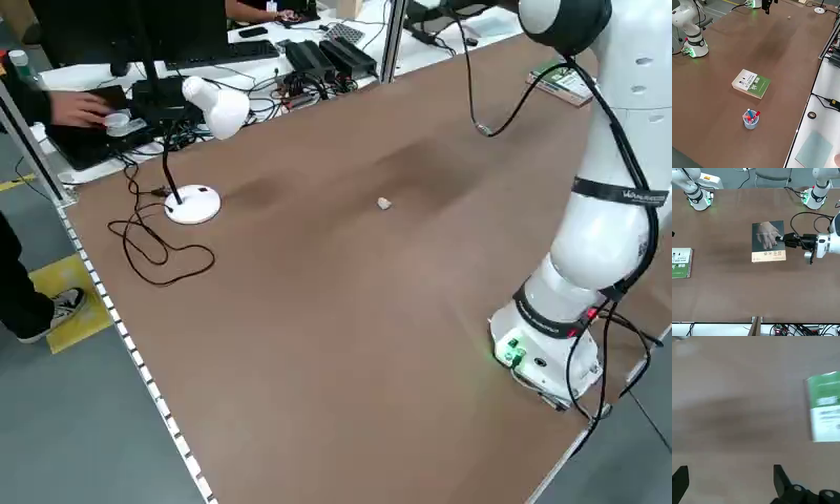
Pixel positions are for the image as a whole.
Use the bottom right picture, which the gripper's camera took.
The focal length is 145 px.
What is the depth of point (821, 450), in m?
0.564
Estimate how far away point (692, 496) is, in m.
0.838
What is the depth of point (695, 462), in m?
0.791
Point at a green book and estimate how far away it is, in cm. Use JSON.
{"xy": [834, 404], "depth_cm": 48.9}
